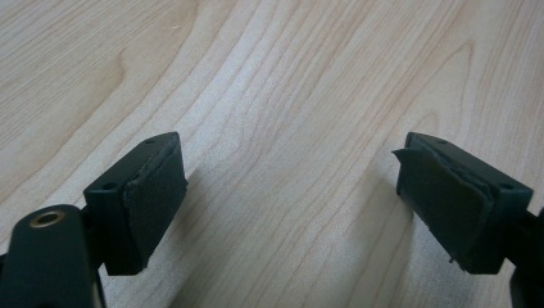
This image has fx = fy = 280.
Compute the depth of the point at (x=42, y=204) in camera coordinates. A rough figure will do.
It's roughly 10 centimetres from the lens.
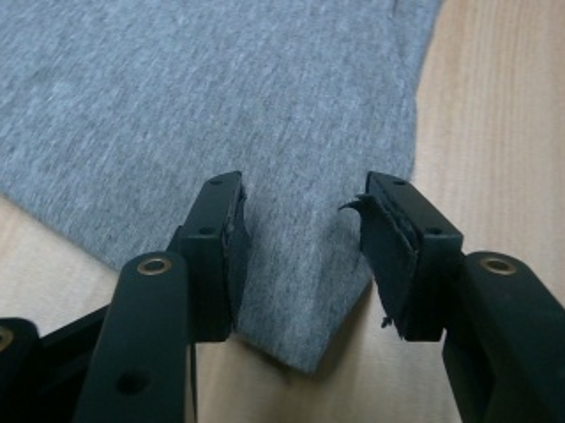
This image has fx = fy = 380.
Compute the depth of the point at (x=255, y=267) in camera coordinates. A rough figure will do.
It's roughly 13 centimetres from the lens.
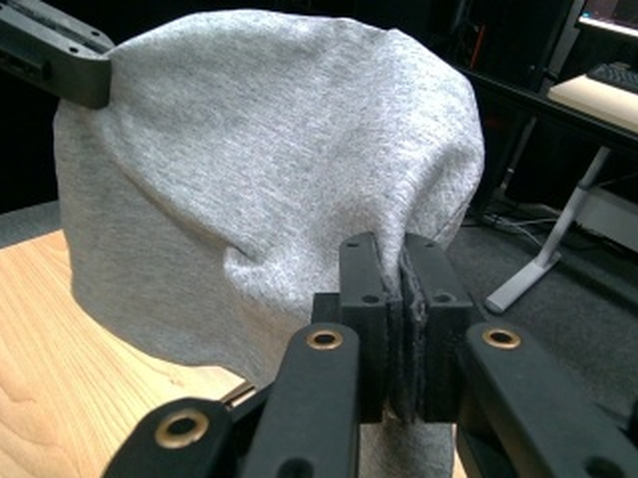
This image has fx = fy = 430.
Compute the depth of the point at (x=162, y=449) in camera coordinates. A rough figure will do.
It's roughly 5 centimetres from the lens.
